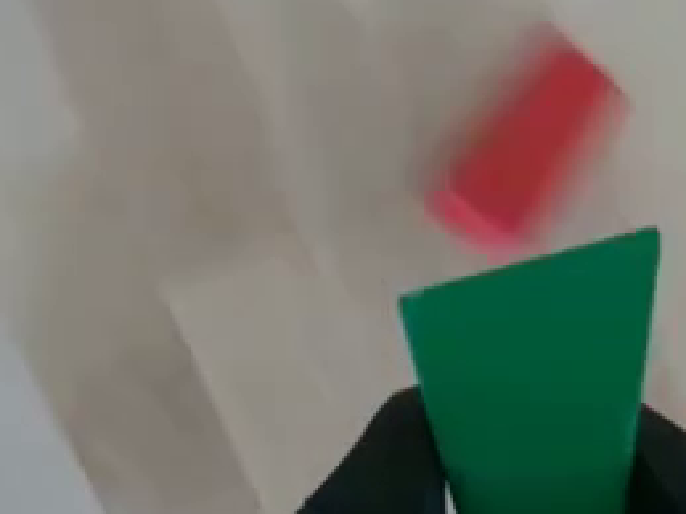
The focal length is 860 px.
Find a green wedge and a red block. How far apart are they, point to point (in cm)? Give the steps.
Green wedge: at (536, 483), depth ≈ 8.4 cm
Red block: at (523, 139), depth ≈ 25.6 cm
Gap across the image ≈ 6.5 cm
Depth gap = 25.6 - 8.4 = 17.2 cm
Straight-line distance = √(gap across the image² + depth gap²) = √(6.5² + 17.2²) = 18.4 cm
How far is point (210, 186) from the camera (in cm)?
25.9
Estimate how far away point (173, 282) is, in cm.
26.6
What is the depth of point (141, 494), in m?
0.28
